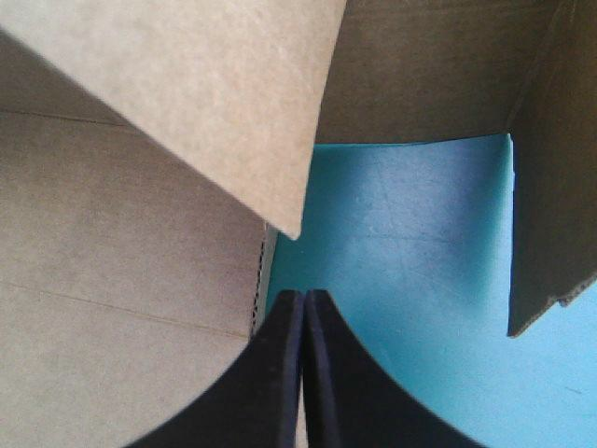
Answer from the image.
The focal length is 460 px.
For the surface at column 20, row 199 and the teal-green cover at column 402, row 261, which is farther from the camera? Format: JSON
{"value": "surface at column 20, row 199"}

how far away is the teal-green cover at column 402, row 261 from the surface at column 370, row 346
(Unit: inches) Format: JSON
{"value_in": 1.7}

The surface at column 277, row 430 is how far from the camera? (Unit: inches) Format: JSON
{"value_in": 2.4}

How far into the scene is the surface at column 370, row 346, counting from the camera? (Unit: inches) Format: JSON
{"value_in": 8.6}

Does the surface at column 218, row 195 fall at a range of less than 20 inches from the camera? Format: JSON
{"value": true}

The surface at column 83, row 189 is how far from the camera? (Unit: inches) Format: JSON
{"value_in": 10.2}

